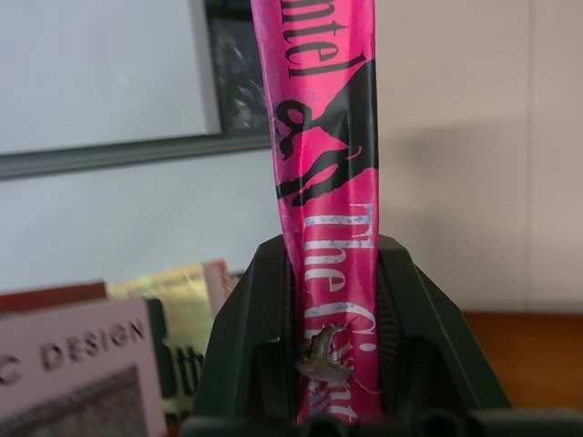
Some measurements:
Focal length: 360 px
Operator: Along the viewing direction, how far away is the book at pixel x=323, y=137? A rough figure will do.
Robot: Roughly 3 inches.
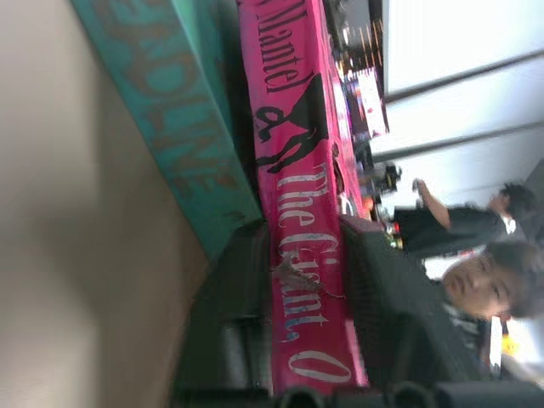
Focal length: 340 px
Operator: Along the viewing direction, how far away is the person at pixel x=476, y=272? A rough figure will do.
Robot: Roughly 36 inches.
